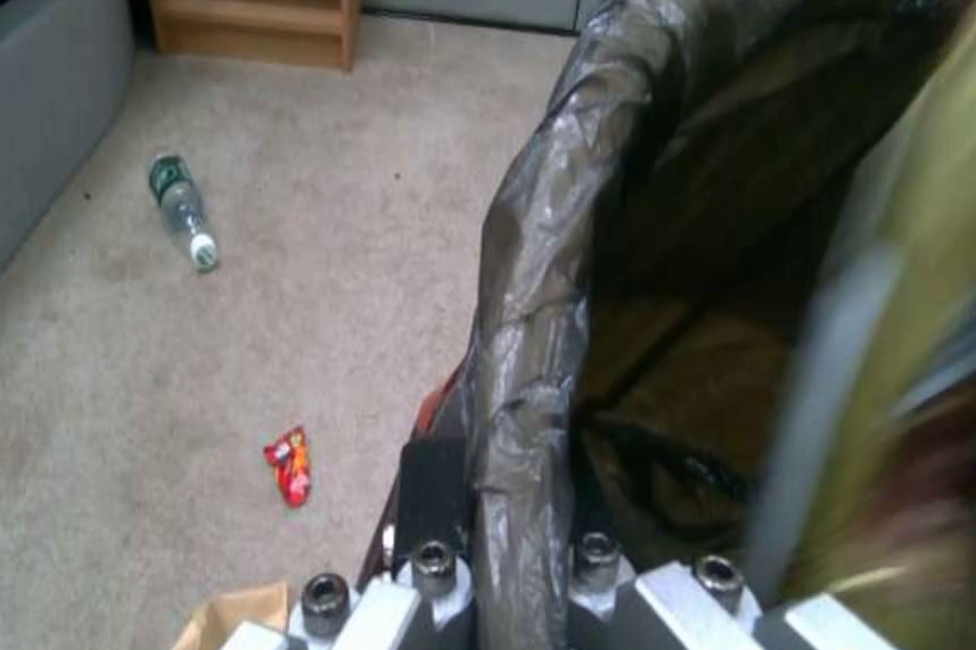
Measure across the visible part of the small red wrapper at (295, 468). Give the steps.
Real span ≈ 6.5 cm
Edge pixels: (281, 437), (307, 495)
Span in pixels = √((307 - 281)² + (495 - 437)²) = 64 px
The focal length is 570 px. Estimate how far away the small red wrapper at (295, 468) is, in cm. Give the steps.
Distance from the camera = focal length · real span / span in pixels = 570 · 6.5 / 64 = 57.9 cm
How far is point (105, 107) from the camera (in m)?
0.980
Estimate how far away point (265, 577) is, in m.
0.540
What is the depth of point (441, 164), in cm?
106.1
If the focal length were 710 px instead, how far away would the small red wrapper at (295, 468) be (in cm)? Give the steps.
Distance from the camera = focal length · real span / span in pixels = 710 · 6.5 / 64 = 72.1 cm
